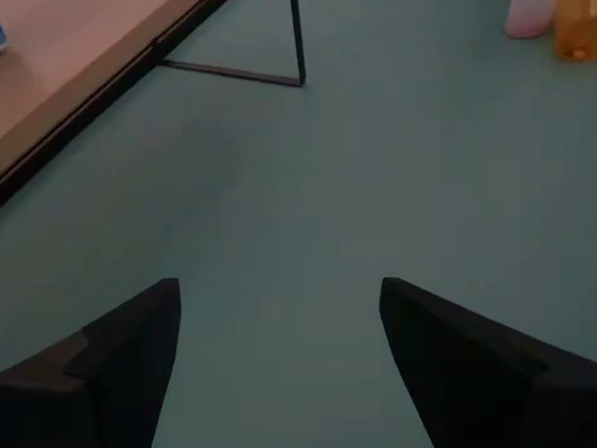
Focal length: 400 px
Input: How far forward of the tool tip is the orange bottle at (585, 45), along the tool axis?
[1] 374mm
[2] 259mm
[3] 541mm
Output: 2
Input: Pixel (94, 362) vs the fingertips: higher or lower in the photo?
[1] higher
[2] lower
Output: 2
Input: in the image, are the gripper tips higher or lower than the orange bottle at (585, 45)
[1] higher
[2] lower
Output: 2
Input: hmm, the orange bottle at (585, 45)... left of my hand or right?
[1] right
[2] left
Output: 1
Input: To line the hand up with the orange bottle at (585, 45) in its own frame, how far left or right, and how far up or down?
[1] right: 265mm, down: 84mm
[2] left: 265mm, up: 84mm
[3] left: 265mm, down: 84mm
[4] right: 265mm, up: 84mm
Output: 4
